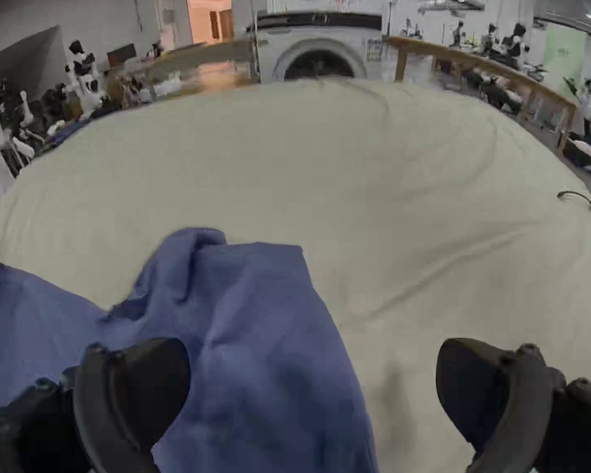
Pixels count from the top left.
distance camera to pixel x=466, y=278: 16.6 centimeters.
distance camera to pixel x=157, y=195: 27.0 centimeters.
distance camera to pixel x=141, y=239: 22.2 centimeters.
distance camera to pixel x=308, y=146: 31.8 centimeters.
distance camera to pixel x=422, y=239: 19.7 centimeters.
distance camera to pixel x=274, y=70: 93.3 centimeters.
